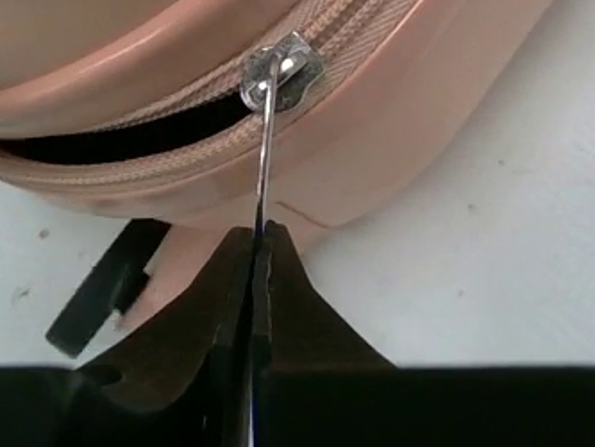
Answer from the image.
- Need depth of the slider at (286, 67) from the camera.
- About 14 cm.
- How far does the camera sit from point (492, 49)?
- About 20 cm.
- Could you estimate how far point (102, 113) is from the camera?
- About 14 cm.
- So how far is point (438, 351) from the slider at (286, 67)?
- About 12 cm.
- please estimate depth for point (486, 278)
- About 23 cm.
- Would you say point (438, 351) is behind point (41, 244), depth-wise, from the camera's view? Answer yes or no.
- No.
